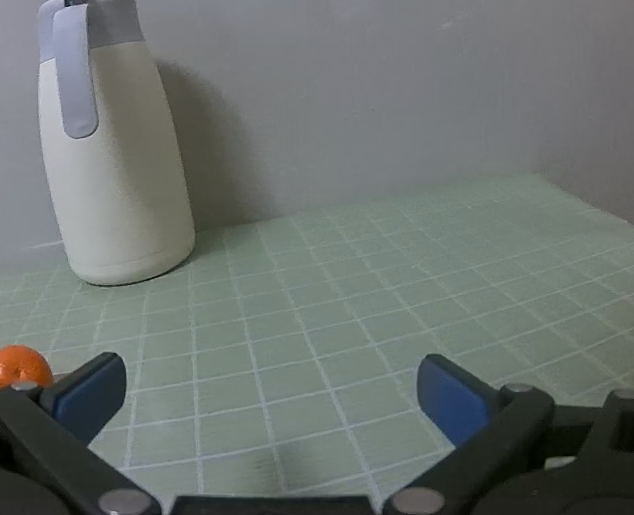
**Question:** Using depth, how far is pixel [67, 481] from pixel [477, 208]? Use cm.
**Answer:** 51 cm.

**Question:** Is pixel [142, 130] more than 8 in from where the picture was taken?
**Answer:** Yep.

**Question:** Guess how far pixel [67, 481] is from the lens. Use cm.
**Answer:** 6 cm.

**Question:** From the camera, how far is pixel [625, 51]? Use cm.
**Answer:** 59 cm.

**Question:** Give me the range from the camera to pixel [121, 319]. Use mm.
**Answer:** 367 mm.

